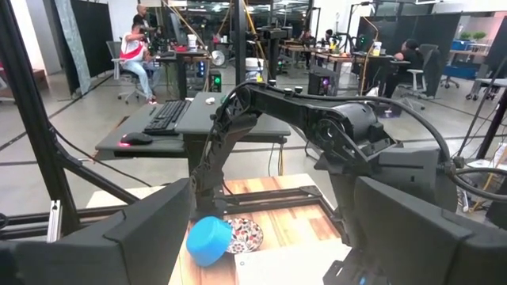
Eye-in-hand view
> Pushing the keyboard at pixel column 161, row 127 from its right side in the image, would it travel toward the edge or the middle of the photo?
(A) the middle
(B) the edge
(B)
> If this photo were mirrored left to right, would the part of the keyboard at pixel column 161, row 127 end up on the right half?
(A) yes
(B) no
(A)
